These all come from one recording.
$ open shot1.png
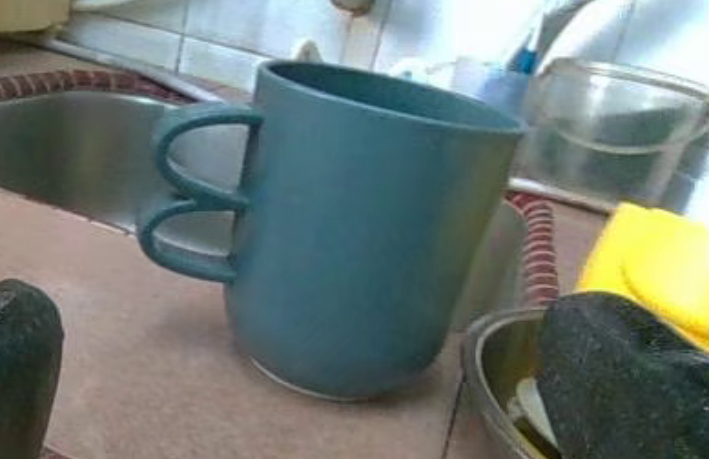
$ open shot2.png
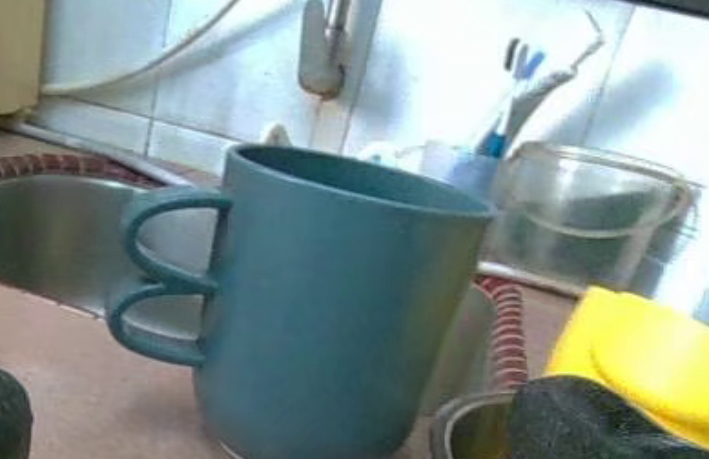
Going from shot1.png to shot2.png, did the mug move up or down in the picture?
down
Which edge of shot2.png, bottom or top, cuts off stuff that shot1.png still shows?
bottom
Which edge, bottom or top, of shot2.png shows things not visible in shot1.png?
top
